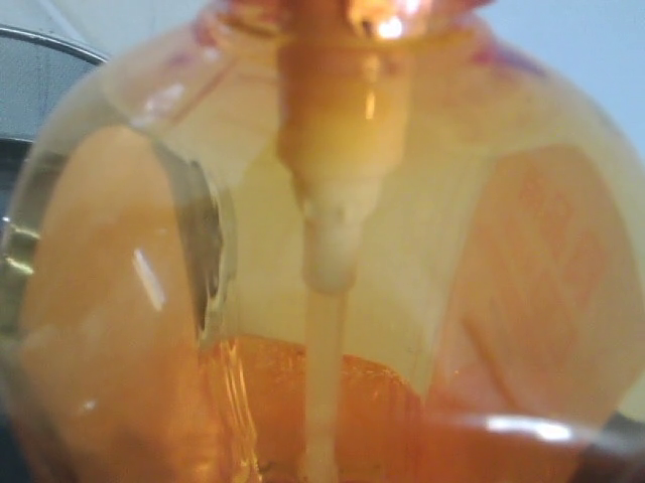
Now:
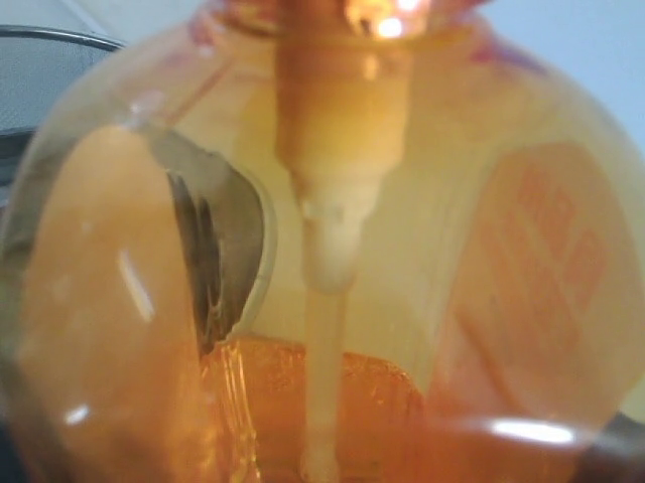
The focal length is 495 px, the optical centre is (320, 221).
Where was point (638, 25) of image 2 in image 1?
[606, 72]
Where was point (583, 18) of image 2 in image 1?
[552, 60]
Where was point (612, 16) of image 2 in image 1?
[581, 60]
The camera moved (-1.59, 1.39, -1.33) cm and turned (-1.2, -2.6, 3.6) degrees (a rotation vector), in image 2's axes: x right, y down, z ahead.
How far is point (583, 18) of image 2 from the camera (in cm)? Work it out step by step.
In image 1: (552, 60)
Lens distortion: small
Without the rotation = (552, 60) rotated by (1.2, 2.6, -3.6) degrees = (571, 29)
Shift in x = 571 - 583 = -12 px
Pixels from centre = 571 - 320 = 251 px
Depth = (focal length * move right - pixels from centre * move ahead) / shift = (495 * (-1.59) - 251 * (-1.33)) / (-12) = (-787.05 - (-333.83)) / (-12) = -453.22 / (-12) = 37.8 cm
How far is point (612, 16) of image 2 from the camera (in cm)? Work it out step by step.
In image 1: (581, 60)
Lens distortion: small
Without the rotation = (581, 60) rotated by (1.2, 2.6, -3.6) degrees = (601, 27)
Shift in x = 601 - 612 = -11 px
Pixels from centre = 601 - 320 = 281 px
Depth = (focal length * move right - pixels from centre * move ahead) / shift = (495 * (-1.59) - 281 * (-1.33)) / (-11) = (-787.05 - (-373.73)) / (-11) = -413.32 / (-11) = 37.6 cm
